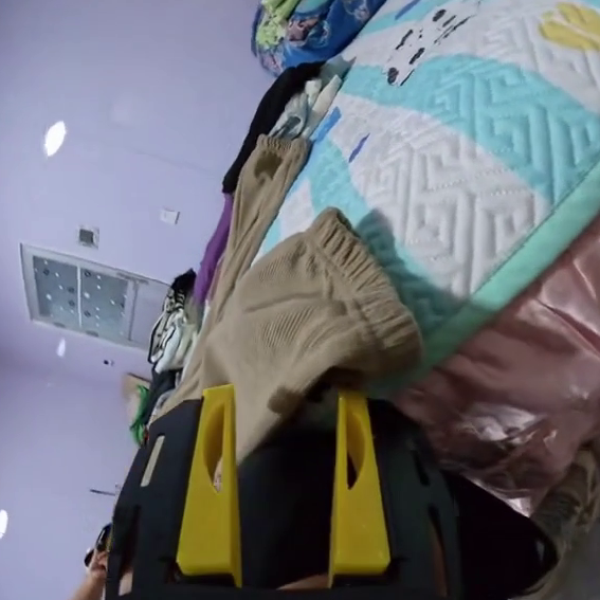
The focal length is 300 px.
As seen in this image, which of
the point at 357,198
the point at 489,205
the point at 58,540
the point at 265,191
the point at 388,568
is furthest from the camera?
the point at 58,540

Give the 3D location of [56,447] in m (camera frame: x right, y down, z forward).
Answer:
(-2.391, 1.234, 2.042)

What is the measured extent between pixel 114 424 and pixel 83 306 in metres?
1.324

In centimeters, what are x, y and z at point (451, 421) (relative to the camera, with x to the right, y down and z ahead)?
(13.0, 9.4, 21.7)

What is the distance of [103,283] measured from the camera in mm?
2051

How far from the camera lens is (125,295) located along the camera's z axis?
84.90 inches

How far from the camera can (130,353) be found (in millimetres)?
2573

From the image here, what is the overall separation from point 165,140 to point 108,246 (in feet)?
2.767

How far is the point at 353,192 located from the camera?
0.240 meters

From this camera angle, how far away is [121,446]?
243.9 cm

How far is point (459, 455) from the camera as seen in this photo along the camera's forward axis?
0.808ft

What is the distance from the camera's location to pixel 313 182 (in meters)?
0.387

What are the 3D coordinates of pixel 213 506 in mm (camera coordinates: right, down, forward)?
(-22, 49, 58)

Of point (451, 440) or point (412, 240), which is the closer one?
point (412, 240)

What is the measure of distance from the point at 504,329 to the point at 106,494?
10.446 feet

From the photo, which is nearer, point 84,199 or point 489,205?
point 489,205

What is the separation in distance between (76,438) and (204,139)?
9.309 ft

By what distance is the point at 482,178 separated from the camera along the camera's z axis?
0.145m

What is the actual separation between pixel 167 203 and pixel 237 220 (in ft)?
4.457

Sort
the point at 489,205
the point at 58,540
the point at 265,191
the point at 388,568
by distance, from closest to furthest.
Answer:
the point at 388,568, the point at 489,205, the point at 265,191, the point at 58,540

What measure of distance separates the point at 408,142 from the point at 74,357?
3358 mm

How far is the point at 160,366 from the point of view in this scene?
1108 millimetres

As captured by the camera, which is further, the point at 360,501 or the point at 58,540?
the point at 58,540
